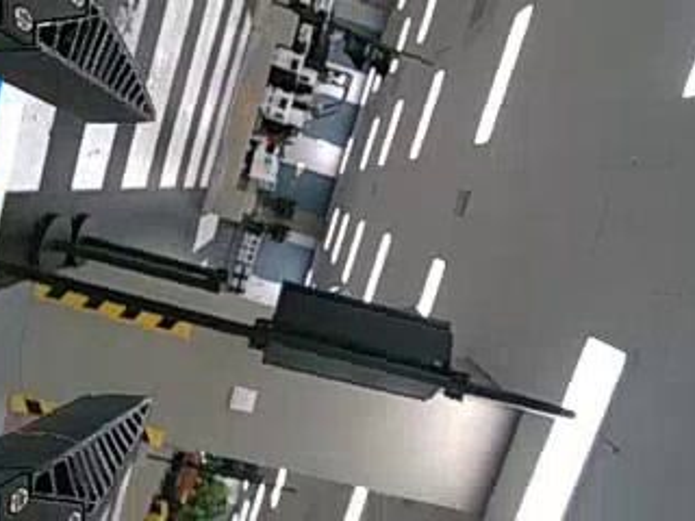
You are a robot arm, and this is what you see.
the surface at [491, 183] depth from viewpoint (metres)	3.83
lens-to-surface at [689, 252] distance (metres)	1.91
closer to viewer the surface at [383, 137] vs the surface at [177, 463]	surface at [177, 463]
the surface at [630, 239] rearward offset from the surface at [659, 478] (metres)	0.49
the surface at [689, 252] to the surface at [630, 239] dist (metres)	0.33
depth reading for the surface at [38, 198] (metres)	1.97
